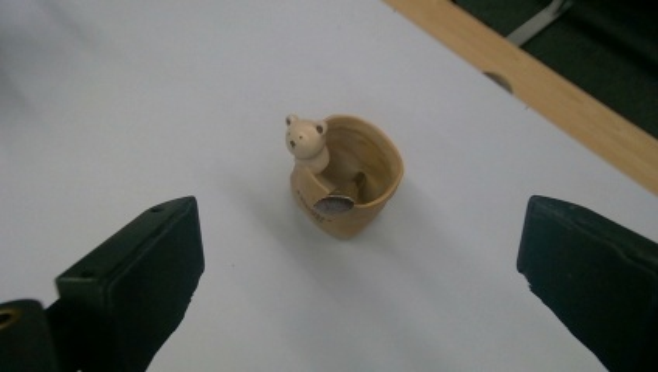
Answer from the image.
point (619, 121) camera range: 40 cm.
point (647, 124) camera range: 134 cm.
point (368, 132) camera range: 26 cm.
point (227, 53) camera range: 38 cm.
